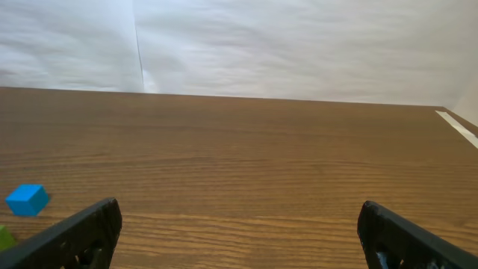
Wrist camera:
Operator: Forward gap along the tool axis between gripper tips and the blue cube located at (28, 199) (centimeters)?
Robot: Roughly 14.1 cm ahead of the tips.
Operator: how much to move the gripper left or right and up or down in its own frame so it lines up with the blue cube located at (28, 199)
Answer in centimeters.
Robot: Go 25.3 cm to the left and 12.8 cm down.
